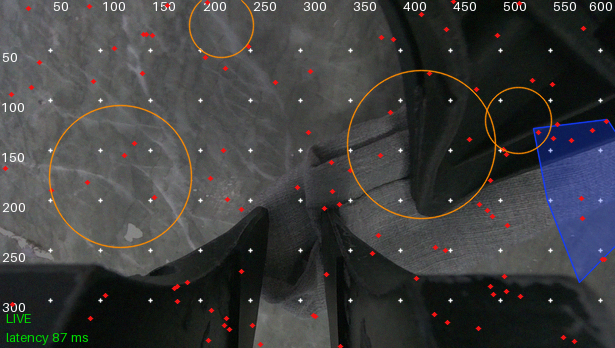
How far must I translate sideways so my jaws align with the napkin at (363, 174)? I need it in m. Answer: Roughly 0.030m to the right for the napkin at (363, 174).
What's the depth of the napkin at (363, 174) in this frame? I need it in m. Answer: I'd estimate 0.134m.
